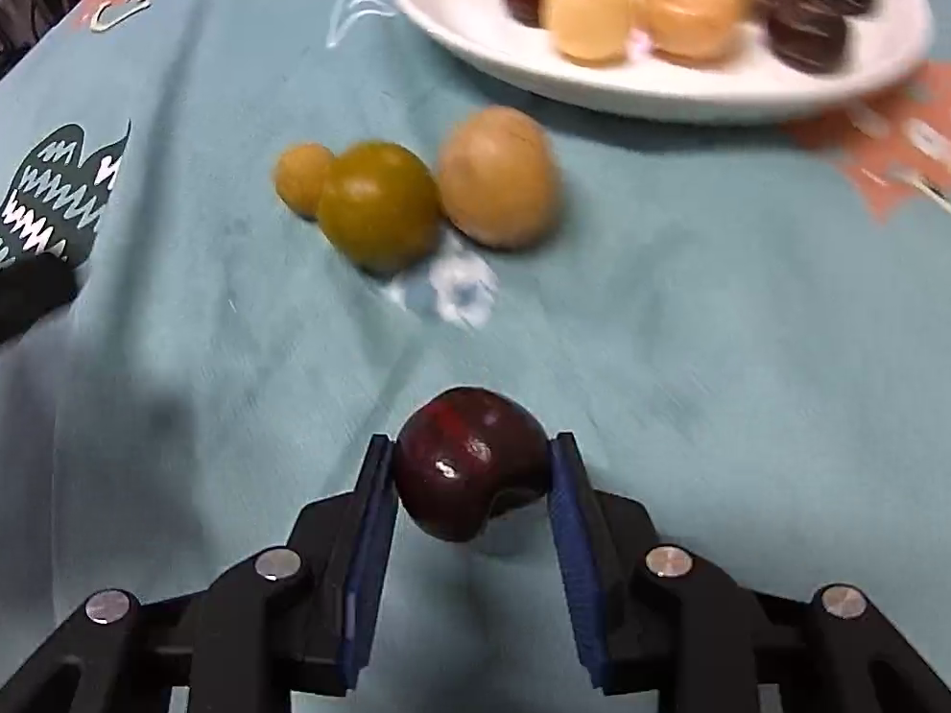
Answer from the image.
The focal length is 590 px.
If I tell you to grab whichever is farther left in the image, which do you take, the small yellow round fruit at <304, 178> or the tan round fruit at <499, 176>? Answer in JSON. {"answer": "the small yellow round fruit"}
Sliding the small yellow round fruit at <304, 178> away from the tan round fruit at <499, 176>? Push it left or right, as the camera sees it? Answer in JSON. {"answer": "left"}
